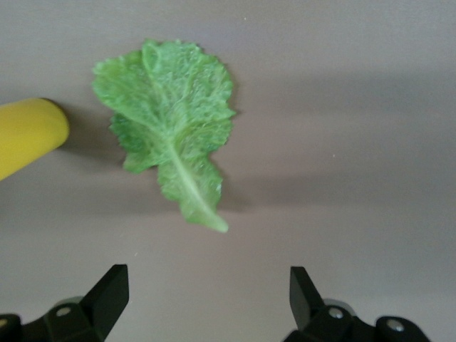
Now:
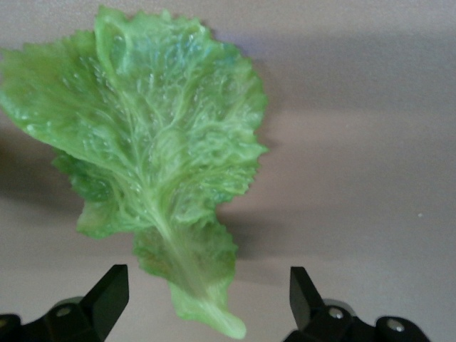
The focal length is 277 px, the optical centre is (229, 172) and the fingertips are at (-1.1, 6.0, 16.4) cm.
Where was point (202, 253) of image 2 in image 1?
[199, 180]
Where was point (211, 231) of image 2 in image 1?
[205, 168]
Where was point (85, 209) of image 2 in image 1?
[127, 157]
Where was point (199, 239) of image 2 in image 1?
[197, 173]
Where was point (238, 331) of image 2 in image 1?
[223, 226]
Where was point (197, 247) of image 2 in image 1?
[196, 177]
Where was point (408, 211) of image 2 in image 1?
[326, 154]
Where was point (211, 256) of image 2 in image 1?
[205, 183]
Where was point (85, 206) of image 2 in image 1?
[127, 156]
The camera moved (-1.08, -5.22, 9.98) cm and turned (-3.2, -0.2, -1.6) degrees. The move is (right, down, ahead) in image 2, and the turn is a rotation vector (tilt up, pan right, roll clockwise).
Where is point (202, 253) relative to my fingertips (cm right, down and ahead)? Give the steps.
In image 1: (199, 180)
Lens distortion: small
Without the rotation = (199, 180) rotated by (3.2, 0.2, 1.6) degrees = (200, 164)
Disparity in y = 164 − 253 = -89 px
Pixels from centre = 164 − 172 = -8 px
Depth = (focal length × move down − pixels from centre × move ahead) ÷ disparity = (277 × (-5.22) − (-8) × 9.98) ÷ (-89) = (-1445.94 − (-79.84)) ÷ (-89) = -1366.1 ÷ (-89) = 15.3 cm
Right of the camera = (x − centre x) × depth ÷ focal length = (202 − 229) × 15.3 ÷ 277 = -1.5 cm
Down from the camera = (y − centre y) × depth ÷ focal length = (253 − 172) × 15.3 ÷ 277 = 4.5 cm
From the fingertips = (right, down, depth) − fingertips = (-1.5, 4.5, 15.3) − (-1.1, 6.0, 16.4) = (-0.4, -1.5, -1.1) cm
Between the fingers? maybe
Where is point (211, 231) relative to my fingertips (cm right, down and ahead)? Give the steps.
In image 1: (205, 168)
Lens distortion: small
Without the rotation = (205, 168) rotated by (3.2, 0.2, 1.6) degrees = (206, 152)
Disparity in y = 152 − 231 = -79 px
Pixels from centre = 152 − 172 = -20 px
Depth = (focal length × move down − pixels from centre × move ahead) ÷ disparity = (277 × (-5.22) − (-20) × 9.98) ÷ (-79) = (-1445.94 − (-199.6)) ÷ (-79) = -1246.34 ÷ (-79) = 15.8 cm
Right of the camera = (x − centre x) × depth ÷ focal length = (211 − 229) × 15.8 ÷ 277 = -1.0 cm
Down from the camera = (y − centre y) × depth ÷ focal length = (231 − 172) × 15.8 ÷ 277 = 3.4 cm
From the fingertips = (right, down, depth) − fingertips = (-1.0, 3.4, 15.8) − (-1.1, 6.0, 16.4) = (0.1, -2.6, -0.6) cm
Between the fingers? no
